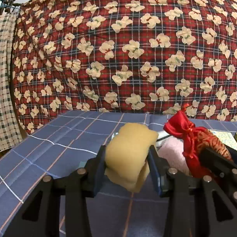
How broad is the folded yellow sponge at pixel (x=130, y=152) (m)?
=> Roughly 0.037 m
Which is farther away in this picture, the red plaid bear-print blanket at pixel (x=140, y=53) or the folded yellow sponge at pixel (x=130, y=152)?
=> The red plaid bear-print blanket
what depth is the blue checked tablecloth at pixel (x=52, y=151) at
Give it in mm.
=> Roughly 245 mm
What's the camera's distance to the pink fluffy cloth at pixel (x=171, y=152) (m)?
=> Roughly 0.192 m
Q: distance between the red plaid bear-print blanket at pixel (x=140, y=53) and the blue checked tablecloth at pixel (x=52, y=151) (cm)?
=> Roughly 40.0 cm
